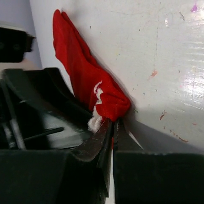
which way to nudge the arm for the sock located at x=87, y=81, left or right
left

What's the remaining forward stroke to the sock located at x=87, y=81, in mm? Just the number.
49

